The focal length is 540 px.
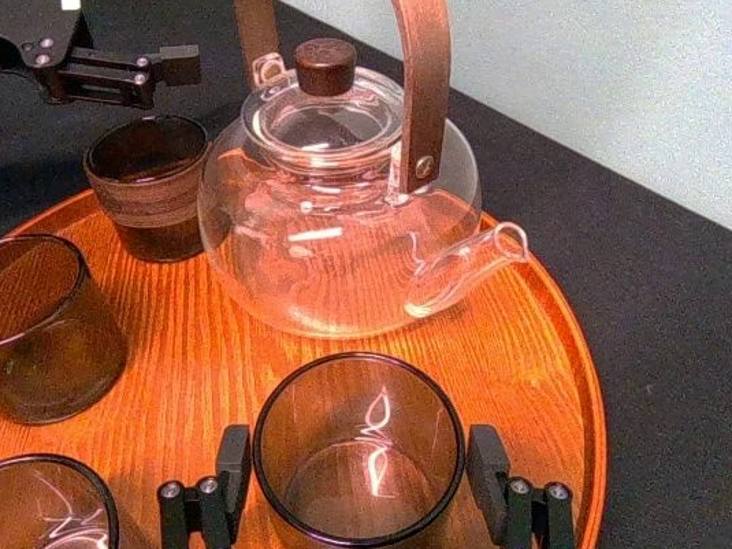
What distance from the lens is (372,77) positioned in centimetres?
25.3

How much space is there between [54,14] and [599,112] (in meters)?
0.33

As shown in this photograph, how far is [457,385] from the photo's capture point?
0.822 feet

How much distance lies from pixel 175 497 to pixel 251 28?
21.5 cm

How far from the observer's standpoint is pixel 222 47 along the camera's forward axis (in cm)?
54.3

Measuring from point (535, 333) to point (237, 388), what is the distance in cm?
14.8

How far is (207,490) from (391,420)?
0.08 metres

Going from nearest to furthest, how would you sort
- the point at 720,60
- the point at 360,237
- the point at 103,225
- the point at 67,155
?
the point at 360,237, the point at 720,60, the point at 103,225, the point at 67,155

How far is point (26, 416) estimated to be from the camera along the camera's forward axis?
228mm

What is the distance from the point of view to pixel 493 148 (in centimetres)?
39.5

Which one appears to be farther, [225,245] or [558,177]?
[558,177]

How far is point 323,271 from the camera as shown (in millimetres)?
234

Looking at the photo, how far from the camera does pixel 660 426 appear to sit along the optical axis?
0.24m

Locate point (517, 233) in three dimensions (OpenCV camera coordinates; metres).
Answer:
(0.056, -0.015, 0.201)

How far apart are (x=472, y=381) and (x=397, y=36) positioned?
36.2 cm

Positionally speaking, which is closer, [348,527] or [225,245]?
[348,527]

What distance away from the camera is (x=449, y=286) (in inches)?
9.20

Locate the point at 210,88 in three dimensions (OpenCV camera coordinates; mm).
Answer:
(-141, -168, 479)

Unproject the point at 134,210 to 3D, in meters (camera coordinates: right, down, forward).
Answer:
(-0.123, -0.034, 0.281)

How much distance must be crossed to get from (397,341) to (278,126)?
0.12 meters

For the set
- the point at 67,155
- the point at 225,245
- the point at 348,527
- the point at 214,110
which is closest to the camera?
the point at 348,527

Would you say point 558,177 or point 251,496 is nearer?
point 251,496

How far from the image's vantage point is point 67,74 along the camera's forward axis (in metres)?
0.25
